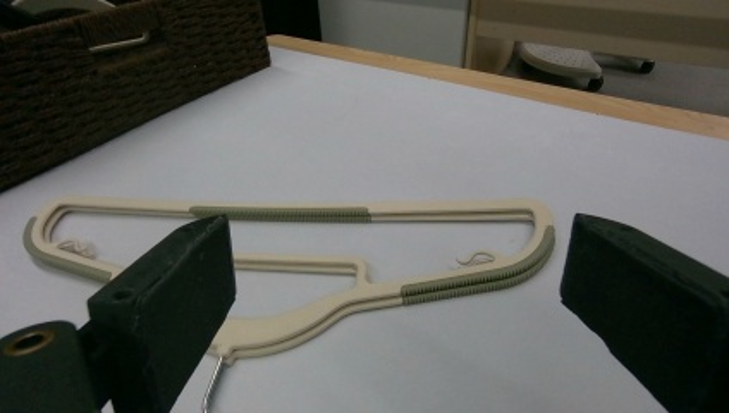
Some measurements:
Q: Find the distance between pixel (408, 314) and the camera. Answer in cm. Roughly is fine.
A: Roughly 23 centimetres.
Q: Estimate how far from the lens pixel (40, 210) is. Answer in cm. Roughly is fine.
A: Roughly 32 centimetres.
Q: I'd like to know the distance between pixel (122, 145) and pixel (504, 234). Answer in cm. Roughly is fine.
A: Roughly 40 centimetres.
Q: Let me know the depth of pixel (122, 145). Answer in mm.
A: Roughly 401 millimetres.
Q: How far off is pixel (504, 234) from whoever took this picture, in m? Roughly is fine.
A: Roughly 0.27 metres.
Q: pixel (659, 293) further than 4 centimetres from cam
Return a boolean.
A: True
